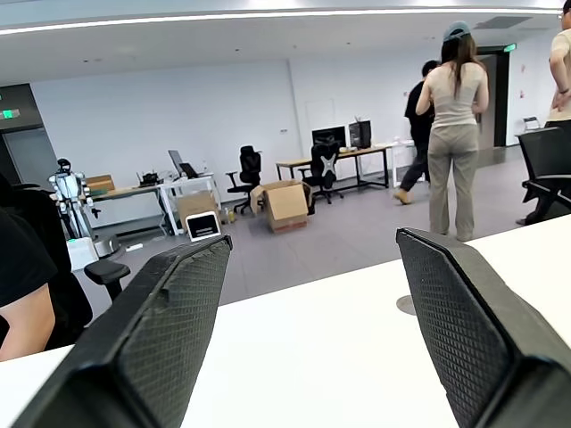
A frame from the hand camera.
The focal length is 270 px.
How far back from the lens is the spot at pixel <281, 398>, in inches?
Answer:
Approx. 11.5 inches.
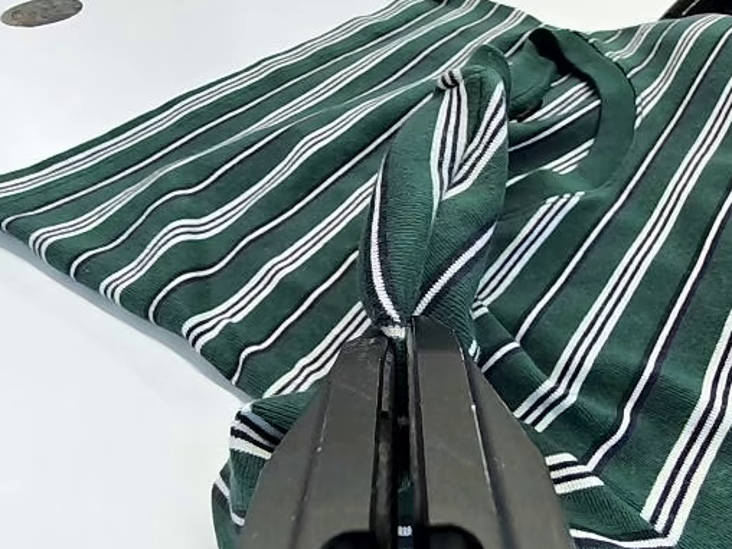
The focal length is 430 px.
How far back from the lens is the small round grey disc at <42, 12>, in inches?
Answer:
Approx. 14.0 inches.
